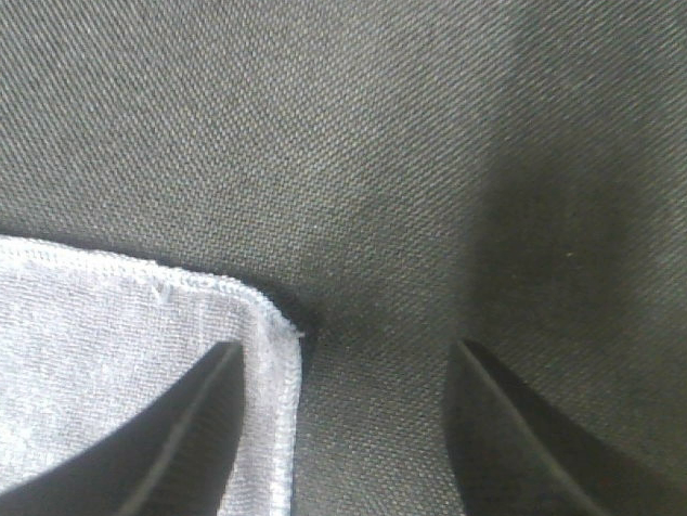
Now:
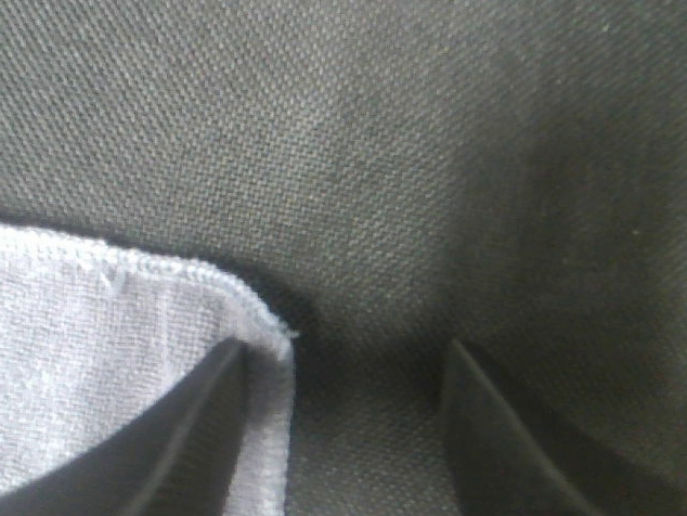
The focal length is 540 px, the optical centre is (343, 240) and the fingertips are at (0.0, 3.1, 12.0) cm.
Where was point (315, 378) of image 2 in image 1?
[319, 368]
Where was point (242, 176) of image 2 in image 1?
[261, 210]
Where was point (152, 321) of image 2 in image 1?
[190, 324]
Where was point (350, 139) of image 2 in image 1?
[346, 181]
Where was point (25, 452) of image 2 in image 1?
[87, 429]
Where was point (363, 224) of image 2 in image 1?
[356, 248]
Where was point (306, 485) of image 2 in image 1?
[310, 456]
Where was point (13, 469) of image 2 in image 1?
[77, 443]
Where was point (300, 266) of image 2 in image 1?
[307, 280]
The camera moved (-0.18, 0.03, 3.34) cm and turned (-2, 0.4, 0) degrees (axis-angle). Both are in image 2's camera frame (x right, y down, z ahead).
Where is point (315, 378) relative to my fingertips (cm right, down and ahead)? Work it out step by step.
Match in image 1: (319, 368)
Lens distortion: small
With the camera's turn undone = (319, 368) rotated by (2, -0.4, 0) degrees = (315, 348)
Disparity in y = 348 - 378 = -30 px
Pixels from centre = 348 - 240 = 108 px
Depth = (focal length · move down - pixels from centre · move ahead) / disparity = (540 · 0.03 - 108 · 3.34) / (-30) = (16.2 - 360.72) / (-30) = -344.52 / (-30) = 11.5 cm
Right of the camera = (x - centre x) · depth / focal length = (315 - 343) · 11.5 / 540 = -0.6 cm
Down from the camera = (y - centre y) · depth / focal length = (378 - 240) · 11.5 / 540 = 2.9 cm
From the fingertips = (right, down, depth) - fingertips = (-0.6, 2.9, 11.5) - (0.0, 3.1, 12.0) = (-0.6, -0.2, -0.5) cm
If I closed now, would that point be between the fingertips? yes
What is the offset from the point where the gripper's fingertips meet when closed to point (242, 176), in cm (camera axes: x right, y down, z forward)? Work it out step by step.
Match in image 1: (261, 210)
Lens distortion: small
With the camera's turn undone = (261, 210) rotated by (2, -0.4, 0) degrees = (257, 191)
Disparity in x = 257 - 242 = 15 px
Pixels from centre = 257 - 343 = -86 px
Depth = (focal length · move right - pixels from centre · move ahead) / disparity = (540 · (-0.18) - (-86) · 3.34) / 15 = (-97.2 - (-287.24)) / 15 = 190.04 / 15 = 12.7 cm
Right of the camera = (x - centre x) · depth / focal length = (242 - 343) · 12.7 / 540 = -2.4 cm
Down from the camera = (y - centre y) · depth / focal length = (176 - 240) · 12.7 / 540 = -1.5 cm
From the fingertips = (right, down, depth) - fingertips = (-2.4, -1.5, 12.7) - (0.0, 3.1, 12.0) = (-2.4, -4.6, 0.7) cm
If I closed now, would that point be between the fingertips? no
